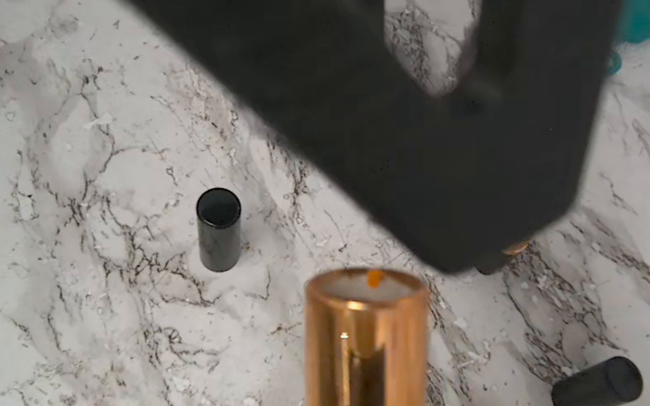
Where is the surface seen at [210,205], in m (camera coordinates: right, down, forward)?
(-0.050, 0.002, 0.250)

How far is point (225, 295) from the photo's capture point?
27.6cm

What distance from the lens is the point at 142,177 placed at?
11.74 inches

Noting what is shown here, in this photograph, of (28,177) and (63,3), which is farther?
(63,3)

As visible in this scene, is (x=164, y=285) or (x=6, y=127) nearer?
(x=164, y=285)

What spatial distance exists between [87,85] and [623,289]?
32.7 centimetres

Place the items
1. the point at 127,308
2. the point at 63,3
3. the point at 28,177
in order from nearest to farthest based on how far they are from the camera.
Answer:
1. the point at 127,308
2. the point at 28,177
3. the point at 63,3

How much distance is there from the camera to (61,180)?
0.290 metres

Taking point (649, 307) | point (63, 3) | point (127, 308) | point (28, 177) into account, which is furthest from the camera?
point (63, 3)

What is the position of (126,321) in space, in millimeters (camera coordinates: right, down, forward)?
(-92, 53, 262)

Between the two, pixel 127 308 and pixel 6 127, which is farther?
pixel 6 127

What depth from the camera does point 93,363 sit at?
251 millimetres

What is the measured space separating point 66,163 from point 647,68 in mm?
403

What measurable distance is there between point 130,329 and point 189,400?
4.2 cm

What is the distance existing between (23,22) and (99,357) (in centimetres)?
19.1

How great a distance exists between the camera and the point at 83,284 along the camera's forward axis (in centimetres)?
26.7

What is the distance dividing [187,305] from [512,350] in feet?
0.558

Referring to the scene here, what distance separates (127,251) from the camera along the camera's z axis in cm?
27.8

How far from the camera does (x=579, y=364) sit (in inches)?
11.51

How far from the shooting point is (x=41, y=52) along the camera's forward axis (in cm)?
32.3

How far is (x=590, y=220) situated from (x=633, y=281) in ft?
0.138

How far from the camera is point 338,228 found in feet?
1.000

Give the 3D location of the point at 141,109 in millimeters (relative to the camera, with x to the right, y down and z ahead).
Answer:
(-101, -48, 318)
